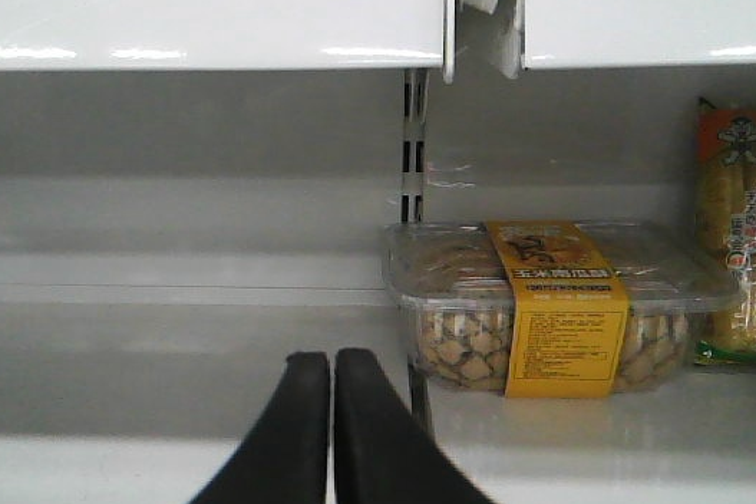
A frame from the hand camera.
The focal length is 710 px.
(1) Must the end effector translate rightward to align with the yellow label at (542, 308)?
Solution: Yes.
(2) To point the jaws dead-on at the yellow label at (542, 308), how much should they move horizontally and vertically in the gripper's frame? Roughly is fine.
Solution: Right 0.15 metres and down 0.15 metres.
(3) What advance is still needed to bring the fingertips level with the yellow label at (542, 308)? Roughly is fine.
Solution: 0.32 metres.
